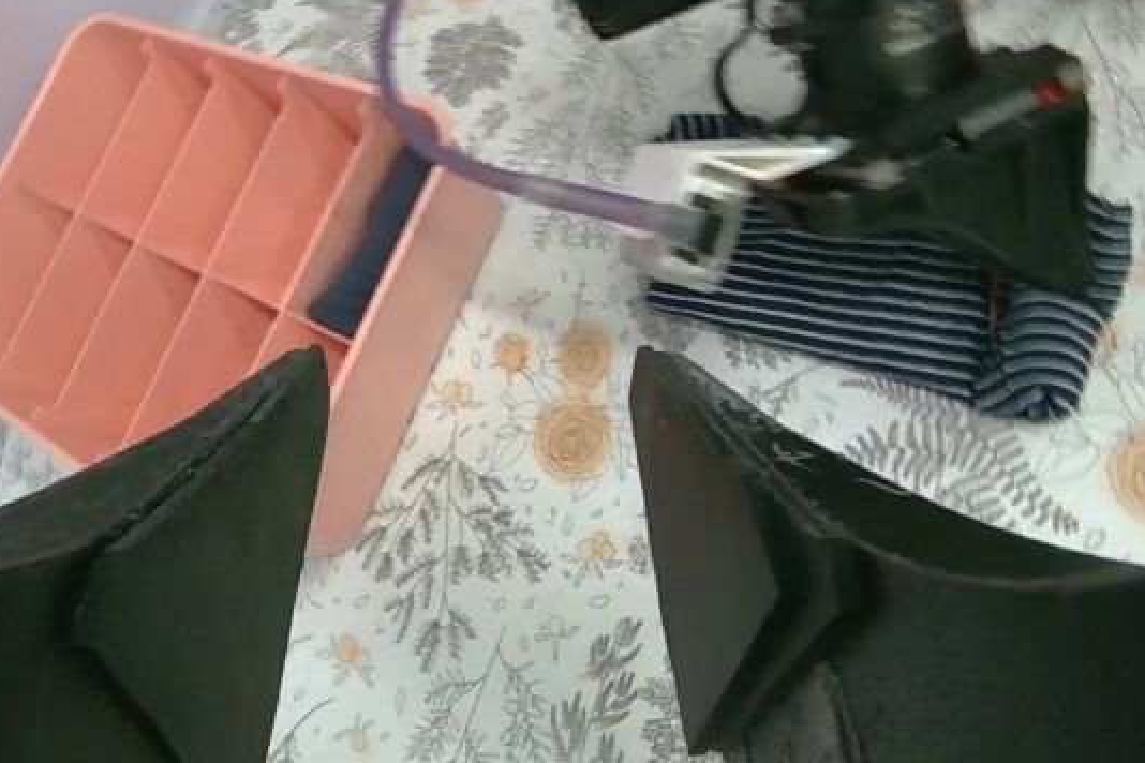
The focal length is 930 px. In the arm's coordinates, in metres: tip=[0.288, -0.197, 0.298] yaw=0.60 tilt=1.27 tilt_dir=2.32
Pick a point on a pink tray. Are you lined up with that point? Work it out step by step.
Pink tray: at (164, 232)
Spot straight below the gripper: (776, 519)
Offset right in the image ~ -0.308 m
Offset up in the image ~ 0.162 m
Image right, in the arm's axes = (cos(yaw), sin(yaw)) = (cos(0.60), sin(0.60)) = (0.825, 0.565)
Image up, in the arm's axes = (-sin(yaw), cos(yaw)) = (-0.565, 0.825)
Move = offset right * image right + offset up * image up = -0.308 * (0.825, 0.565) + 0.162 * (-0.565, 0.825) = (-0.346, -0.040) m
Goal = tip + move = (0.288, -0.197) + (-0.346, -0.040) = (-0.058, -0.237) m
Length of the move = sqrt((-0.346)**2 + (-0.040)**2) = 0.348 m
Lined up (within 0.02 m)? 0.348 >= 0.02, so no
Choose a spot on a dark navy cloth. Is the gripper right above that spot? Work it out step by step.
Dark navy cloth: at (339, 307)
Spot straight below the gripper: (776, 519)
Offset right in the image ~ -0.195 m
Offset up in the image ~ 0.107 m
Image right, in the arm's axes = (cos(yaw), sin(yaw)) = (cos(0.60), sin(0.60)) = (0.825, 0.565)
Image up, in the arm's axes = (-sin(yaw), cos(yaw)) = (-0.565, 0.825)
Move = offset right * image right + offset up * image up = -0.195 * (0.825, 0.565) + 0.107 * (-0.565, 0.825) = (-0.221, -0.022) m
Goal = tip + move = (0.288, -0.197) + (-0.221, -0.022) = (0.067, -0.219) m
Length of the move = sqrt((-0.221)**2 + (-0.022)**2) = 0.222 m
Lined up (within 0.02 m)? 0.222 >= 0.02, so no
